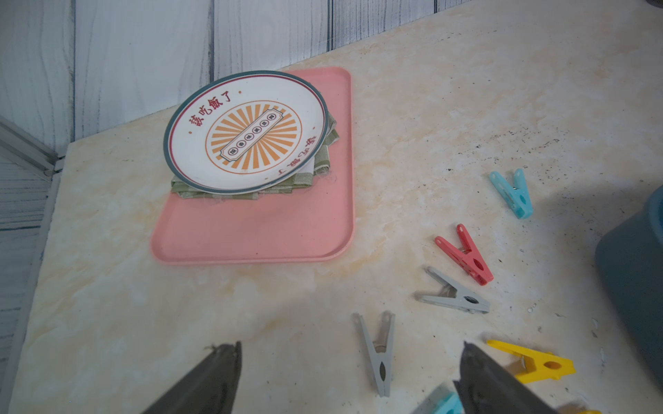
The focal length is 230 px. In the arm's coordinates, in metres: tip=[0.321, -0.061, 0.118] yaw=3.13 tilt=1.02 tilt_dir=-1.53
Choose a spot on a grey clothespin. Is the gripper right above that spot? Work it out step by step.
Grey clothespin: pixel (378, 354)
Going straight down, the gripper lands at: (350, 359)
Gap right in the picture ≈ 0.022 m
Gap up in the picture ≈ 0.003 m
Picture right, in the arm's axes = (cos(yaw), sin(yaw)) = (cos(3.13), sin(3.13)) = (-1.000, 0.012)
Picture up, in the arm's axes = (-sin(yaw), cos(yaw)) = (-0.012, -1.000)
Move = gap right · picture right + gap up · picture up = 0.022 · (-1.000, 0.012) + 0.003 · (-0.012, -1.000) = (-0.022, -0.003) m
New position = tip + move = (0.321, -0.061) + (-0.022, -0.003) = (0.299, -0.064) m
Distance to move = √((-0.022)² + (-0.003)²) = 0.022 m
Lined up (within 0.02 m)? 0.022 ≥ 0.02, so no
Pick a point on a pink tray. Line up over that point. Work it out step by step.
Pink tray: pixel (251, 228)
Going straight down, the gripper lands at: (350, 359)
Gap right in the picture ≈ -0.104 m
Gap up in the picture ≈ 0.116 m
Picture right, in the arm's axes = (cos(yaw), sin(yaw)) = (cos(3.13), sin(3.13)) = (-1.000, 0.012)
Picture up, in the arm's axes = (-sin(yaw), cos(yaw)) = (-0.012, -1.000)
Move = gap right · picture right + gap up · picture up = -0.104 · (-1.000, 0.012) + 0.116 · (-0.012, -1.000) = (0.103, -0.117) m
New position = tip + move = (0.321, -0.061) + (0.103, -0.117) = (0.424, -0.178) m
Distance to move = √(0.103² + (-0.117)²) = 0.156 m
Lined up before the move (within 0.02 m)? 0.156 ≥ 0.02, so no
